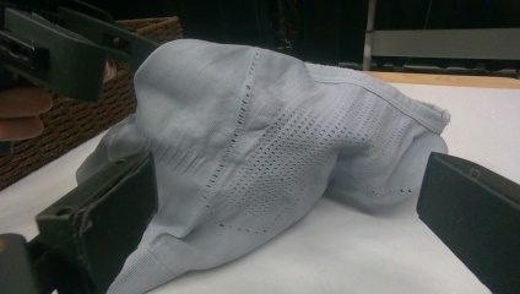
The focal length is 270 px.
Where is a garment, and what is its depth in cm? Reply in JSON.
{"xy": [276, 134], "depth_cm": 16.8}
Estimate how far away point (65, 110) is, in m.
0.360
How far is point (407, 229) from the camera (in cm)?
20.5
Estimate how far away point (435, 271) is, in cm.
17.7
